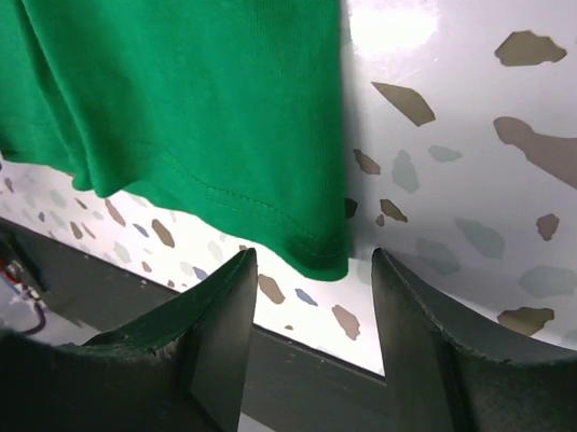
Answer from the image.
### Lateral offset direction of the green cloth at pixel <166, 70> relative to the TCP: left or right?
left

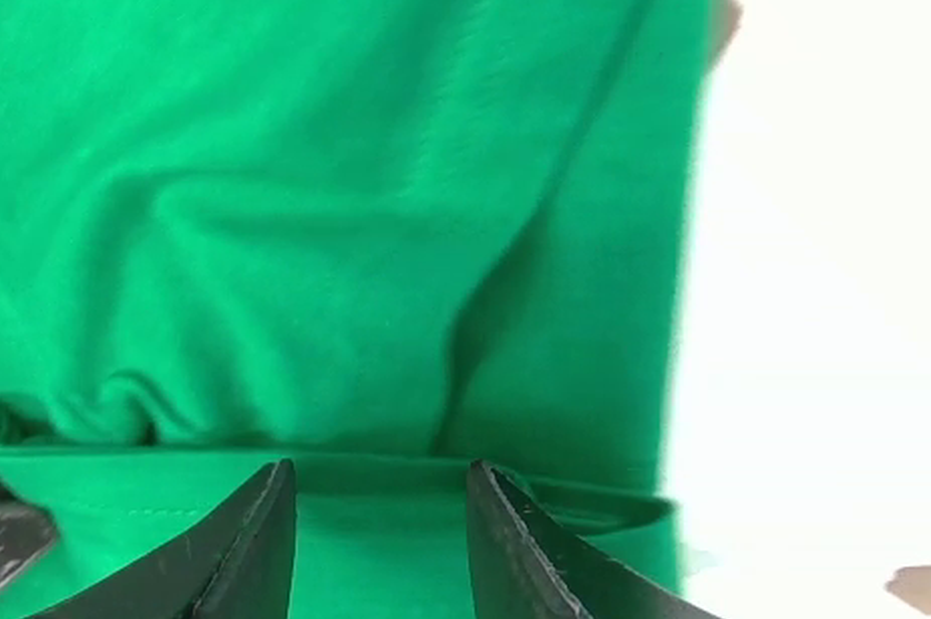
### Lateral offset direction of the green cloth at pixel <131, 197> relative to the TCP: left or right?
left

